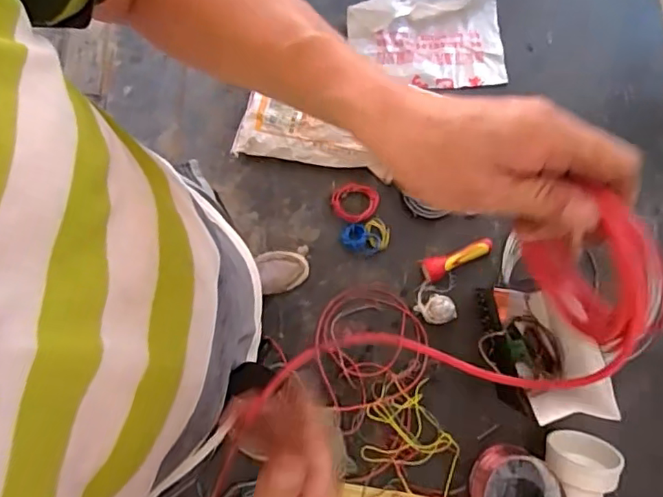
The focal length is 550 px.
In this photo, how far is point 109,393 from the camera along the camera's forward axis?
309 mm

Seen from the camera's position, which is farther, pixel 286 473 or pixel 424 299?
pixel 424 299

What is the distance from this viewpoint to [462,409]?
1.363m

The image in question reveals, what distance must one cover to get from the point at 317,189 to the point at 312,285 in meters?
0.264

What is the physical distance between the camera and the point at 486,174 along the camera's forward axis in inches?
10.26

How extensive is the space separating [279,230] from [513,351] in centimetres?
67.8

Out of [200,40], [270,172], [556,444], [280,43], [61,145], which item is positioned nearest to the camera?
[61,145]

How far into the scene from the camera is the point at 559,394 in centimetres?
116.9

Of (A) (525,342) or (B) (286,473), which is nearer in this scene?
(B) (286,473)

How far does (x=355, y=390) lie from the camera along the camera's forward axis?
1385 mm

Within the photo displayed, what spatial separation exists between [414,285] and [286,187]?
17.29 inches

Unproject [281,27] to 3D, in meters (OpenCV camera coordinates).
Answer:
(-0.030, -0.136, 0.324)

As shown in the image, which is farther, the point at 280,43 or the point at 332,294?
the point at 332,294

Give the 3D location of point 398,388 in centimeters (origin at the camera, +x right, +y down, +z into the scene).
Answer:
(16.7, 34.3, 137.6)

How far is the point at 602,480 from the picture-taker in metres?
1.225

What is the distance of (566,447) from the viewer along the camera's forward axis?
4.285 ft

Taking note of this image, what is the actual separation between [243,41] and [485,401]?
1.216 meters

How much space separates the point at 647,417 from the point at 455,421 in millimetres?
445

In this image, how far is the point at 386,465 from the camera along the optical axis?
1371mm

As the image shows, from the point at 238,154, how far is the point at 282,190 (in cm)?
16.2

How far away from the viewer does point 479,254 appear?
4.710 feet

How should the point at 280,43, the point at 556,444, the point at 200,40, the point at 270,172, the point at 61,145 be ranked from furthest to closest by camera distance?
the point at 270,172
the point at 556,444
the point at 200,40
the point at 280,43
the point at 61,145

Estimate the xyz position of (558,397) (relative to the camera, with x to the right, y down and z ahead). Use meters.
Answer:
(0.481, 0.311, 1.162)
